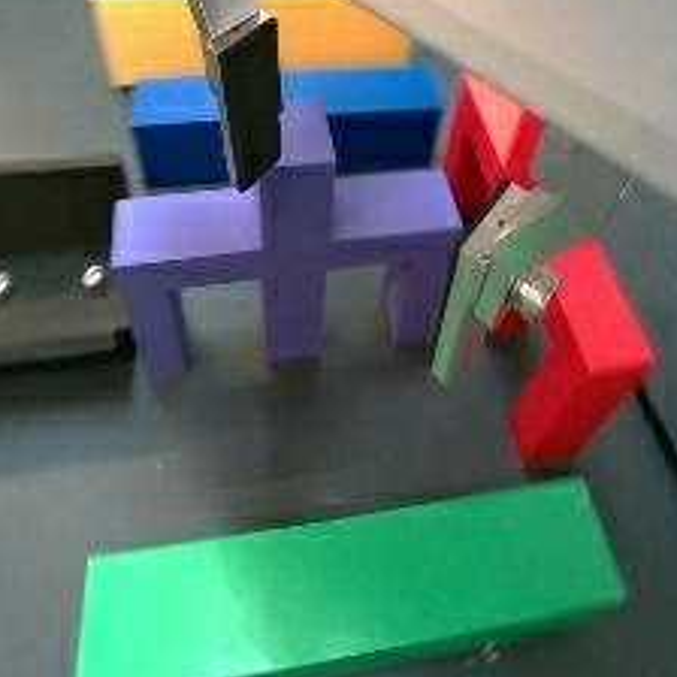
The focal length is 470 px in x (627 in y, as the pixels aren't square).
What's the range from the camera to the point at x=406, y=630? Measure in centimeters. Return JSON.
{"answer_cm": 16.8}
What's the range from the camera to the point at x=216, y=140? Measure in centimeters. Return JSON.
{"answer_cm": 29.6}
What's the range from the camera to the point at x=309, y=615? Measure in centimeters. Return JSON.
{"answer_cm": 16.7}
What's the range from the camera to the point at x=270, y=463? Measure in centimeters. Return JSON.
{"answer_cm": 23.1}
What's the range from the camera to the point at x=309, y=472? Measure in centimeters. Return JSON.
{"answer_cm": 23.1}
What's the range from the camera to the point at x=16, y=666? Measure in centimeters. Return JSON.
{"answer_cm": 18.1}
